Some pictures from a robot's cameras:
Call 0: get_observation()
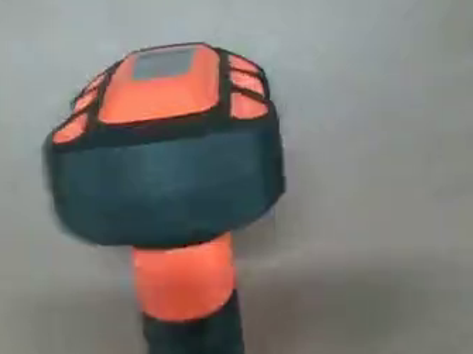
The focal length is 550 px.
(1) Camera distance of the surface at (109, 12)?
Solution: 230 mm
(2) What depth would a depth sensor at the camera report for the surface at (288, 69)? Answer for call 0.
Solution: 232 mm
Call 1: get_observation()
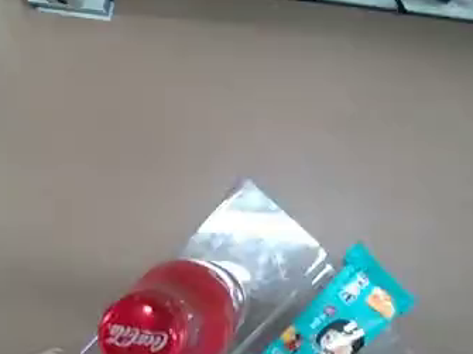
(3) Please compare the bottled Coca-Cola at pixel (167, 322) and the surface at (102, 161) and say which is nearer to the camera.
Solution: the bottled Coca-Cola at pixel (167, 322)
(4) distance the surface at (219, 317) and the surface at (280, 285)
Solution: 128 mm
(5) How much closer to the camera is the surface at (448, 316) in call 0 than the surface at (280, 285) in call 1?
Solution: 120 mm
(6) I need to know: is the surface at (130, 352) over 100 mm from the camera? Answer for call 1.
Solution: yes
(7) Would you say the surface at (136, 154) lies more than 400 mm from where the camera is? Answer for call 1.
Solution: yes
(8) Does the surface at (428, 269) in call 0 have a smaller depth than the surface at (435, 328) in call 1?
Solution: yes
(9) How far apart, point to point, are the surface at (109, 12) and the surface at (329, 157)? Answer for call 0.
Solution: 109 mm
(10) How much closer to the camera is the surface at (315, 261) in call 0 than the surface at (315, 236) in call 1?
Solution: 273 mm
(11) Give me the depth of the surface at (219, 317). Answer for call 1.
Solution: 232 mm
